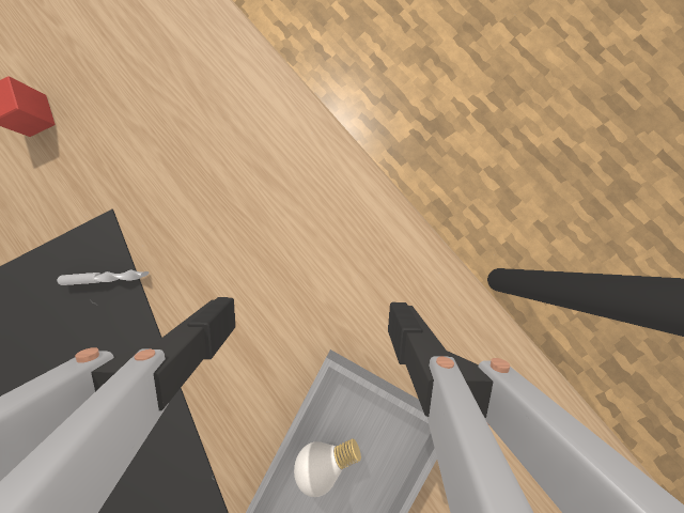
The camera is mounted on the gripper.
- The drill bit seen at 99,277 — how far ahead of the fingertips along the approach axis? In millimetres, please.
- about 106 mm
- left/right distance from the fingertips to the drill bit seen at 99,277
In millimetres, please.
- left by 185 mm
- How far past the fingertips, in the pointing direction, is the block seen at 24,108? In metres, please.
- about 0.135 m
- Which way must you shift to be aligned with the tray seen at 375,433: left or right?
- right
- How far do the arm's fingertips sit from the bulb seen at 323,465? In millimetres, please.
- about 127 mm
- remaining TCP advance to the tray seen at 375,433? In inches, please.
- about 2.1 in
